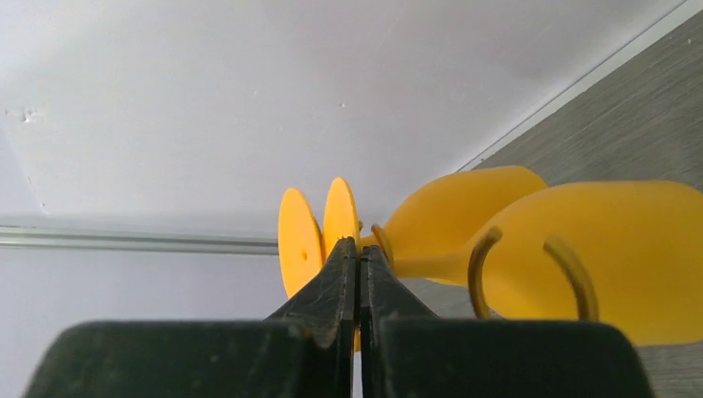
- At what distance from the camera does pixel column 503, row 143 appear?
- approx. 56.7 centimeters
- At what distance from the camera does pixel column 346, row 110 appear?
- approx. 50.4 centimeters
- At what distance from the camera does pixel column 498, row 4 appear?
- approx. 37.5 centimeters
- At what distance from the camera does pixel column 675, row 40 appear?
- approx. 37.2 centimeters
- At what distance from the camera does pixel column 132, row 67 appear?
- approx. 41.5 centimeters
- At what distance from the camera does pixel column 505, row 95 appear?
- approx. 49.7 centimeters
